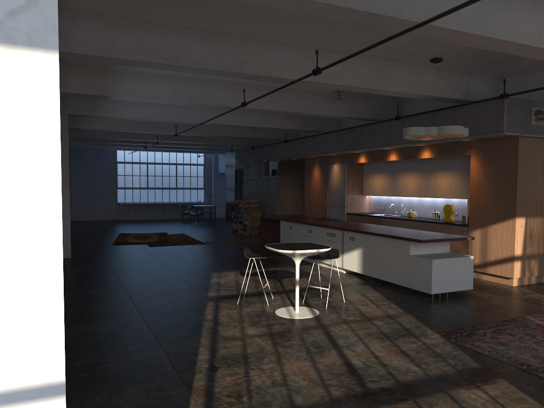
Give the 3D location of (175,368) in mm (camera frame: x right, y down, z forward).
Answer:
(-1133, 1506, 4581)

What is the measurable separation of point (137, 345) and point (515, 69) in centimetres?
792

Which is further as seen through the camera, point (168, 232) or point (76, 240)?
point (168, 232)

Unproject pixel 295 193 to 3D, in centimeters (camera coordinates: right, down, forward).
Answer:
(13, -73, 1673)

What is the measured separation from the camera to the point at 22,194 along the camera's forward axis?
32.3 inches

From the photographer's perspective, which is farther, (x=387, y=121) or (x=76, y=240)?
(x=76, y=240)

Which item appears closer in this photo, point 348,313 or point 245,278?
point 348,313

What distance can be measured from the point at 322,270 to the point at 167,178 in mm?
17220

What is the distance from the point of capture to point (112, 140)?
737 inches

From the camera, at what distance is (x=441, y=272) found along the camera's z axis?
746 centimetres

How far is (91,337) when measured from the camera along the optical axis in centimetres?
551

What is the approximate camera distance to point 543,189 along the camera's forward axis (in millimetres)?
8688

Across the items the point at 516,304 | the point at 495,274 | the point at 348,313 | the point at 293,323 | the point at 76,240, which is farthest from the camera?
the point at 76,240

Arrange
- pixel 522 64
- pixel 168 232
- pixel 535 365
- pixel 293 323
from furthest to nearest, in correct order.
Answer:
pixel 168 232 → pixel 522 64 → pixel 293 323 → pixel 535 365

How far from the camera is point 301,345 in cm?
530

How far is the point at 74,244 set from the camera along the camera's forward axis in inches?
559

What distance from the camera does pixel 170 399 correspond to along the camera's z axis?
3.92 meters

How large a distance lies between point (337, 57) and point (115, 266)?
21.3 ft

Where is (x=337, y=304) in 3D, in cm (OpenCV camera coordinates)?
(70, 137, 717)

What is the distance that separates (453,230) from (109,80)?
7.45 meters

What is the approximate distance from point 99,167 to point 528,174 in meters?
20.7

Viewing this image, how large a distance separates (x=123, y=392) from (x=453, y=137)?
6.62m

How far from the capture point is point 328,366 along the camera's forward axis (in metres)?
4.67
